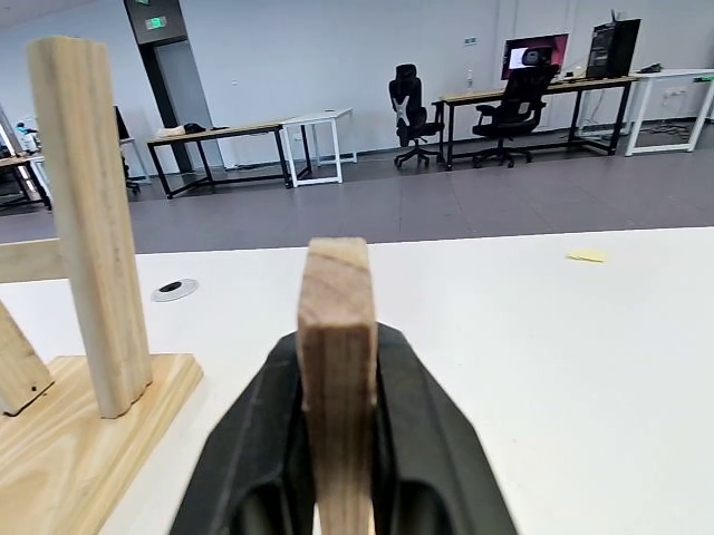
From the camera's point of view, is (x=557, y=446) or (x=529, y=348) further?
(x=529, y=348)

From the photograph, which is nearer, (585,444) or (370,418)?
(370,418)

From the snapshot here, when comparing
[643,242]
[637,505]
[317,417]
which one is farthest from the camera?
[643,242]

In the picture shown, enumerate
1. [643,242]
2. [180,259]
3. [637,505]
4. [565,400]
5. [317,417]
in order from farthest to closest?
1. [180,259]
2. [643,242]
3. [565,400]
4. [637,505]
5. [317,417]

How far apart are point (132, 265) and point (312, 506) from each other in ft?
0.69

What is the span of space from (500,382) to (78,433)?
0.957 ft

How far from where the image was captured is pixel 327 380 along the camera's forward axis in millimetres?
62

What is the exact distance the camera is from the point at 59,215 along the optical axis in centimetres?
18.2

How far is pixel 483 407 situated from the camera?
0.24m

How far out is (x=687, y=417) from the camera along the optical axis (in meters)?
0.21

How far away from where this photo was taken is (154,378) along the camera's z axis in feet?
0.85

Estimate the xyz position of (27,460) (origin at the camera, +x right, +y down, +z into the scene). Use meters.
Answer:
(-0.200, 0.101, 0.205)

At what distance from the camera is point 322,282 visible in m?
0.07

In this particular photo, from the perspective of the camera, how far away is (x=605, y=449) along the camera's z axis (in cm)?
20.1

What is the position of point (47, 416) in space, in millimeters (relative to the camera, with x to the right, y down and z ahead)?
(-213, 83, 236)

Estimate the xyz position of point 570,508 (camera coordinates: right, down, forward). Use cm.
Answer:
(11.6, 11.1, 17.7)

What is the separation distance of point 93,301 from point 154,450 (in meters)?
0.11

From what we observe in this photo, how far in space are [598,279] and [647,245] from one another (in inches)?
4.09

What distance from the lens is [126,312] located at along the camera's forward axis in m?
0.22

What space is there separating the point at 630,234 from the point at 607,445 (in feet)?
1.07

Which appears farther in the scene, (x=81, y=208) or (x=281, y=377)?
(x=81, y=208)

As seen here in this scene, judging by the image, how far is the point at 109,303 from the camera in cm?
20.8

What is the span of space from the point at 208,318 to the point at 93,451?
0.19 metres
